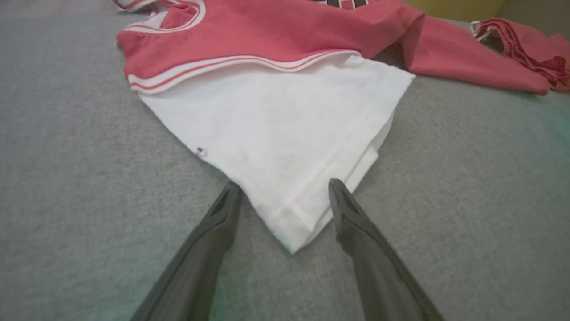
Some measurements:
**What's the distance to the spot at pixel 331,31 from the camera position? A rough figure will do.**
It's roughly 0.16 m from the lens.

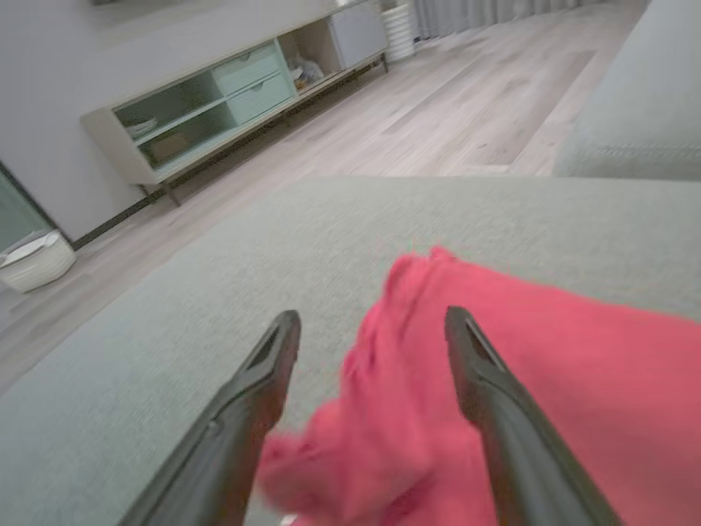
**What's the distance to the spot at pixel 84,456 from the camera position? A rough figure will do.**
It's roughly 0.22 m from the lens.

